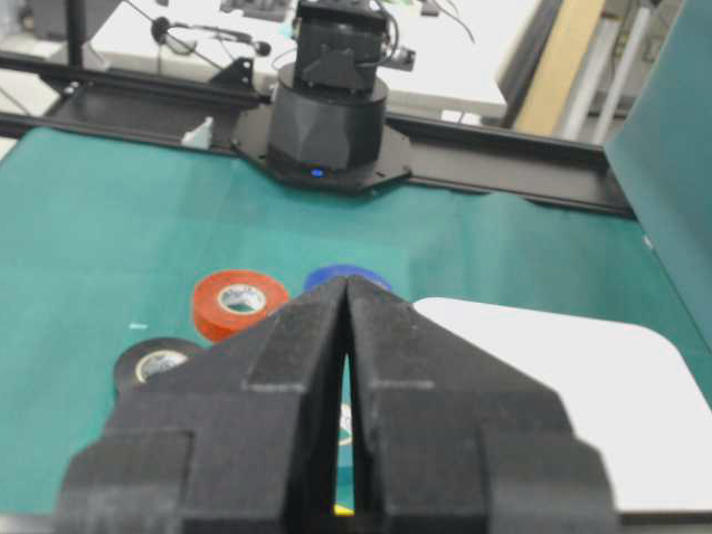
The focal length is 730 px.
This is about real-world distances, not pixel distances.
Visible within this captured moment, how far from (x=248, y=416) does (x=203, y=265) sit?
560mm

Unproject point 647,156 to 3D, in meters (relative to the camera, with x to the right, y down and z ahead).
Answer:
(0.333, -0.126, 0.832)

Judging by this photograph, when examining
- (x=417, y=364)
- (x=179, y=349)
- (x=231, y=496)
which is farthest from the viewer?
(x=179, y=349)

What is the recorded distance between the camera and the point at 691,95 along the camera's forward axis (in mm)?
760

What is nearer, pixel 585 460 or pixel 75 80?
pixel 585 460

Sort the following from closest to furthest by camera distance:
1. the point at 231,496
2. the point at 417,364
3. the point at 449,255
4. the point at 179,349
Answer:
the point at 231,496 < the point at 417,364 < the point at 179,349 < the point at 449,255

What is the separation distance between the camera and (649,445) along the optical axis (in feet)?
1.78

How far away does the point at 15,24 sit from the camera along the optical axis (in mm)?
2972

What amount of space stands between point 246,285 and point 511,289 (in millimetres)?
257

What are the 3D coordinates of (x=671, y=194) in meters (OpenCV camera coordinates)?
(0.332, -0.076, 0.767)

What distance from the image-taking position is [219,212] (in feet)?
2.28

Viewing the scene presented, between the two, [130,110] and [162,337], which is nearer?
[162,337]

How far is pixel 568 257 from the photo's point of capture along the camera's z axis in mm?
755

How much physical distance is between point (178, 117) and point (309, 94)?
0.19m

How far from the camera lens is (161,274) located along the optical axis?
0.60 m

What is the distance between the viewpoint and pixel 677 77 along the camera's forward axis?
79.6 cm

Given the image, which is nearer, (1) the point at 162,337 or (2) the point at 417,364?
(2) the point at 417,364

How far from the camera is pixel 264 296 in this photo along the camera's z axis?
1.867 feet

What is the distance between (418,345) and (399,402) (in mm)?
21

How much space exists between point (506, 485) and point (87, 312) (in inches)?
20.73

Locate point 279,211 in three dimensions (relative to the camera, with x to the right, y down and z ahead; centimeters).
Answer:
(-7.5, -5.4, 71.6)

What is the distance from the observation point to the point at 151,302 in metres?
0.57

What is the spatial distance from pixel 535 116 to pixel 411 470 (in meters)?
2.31
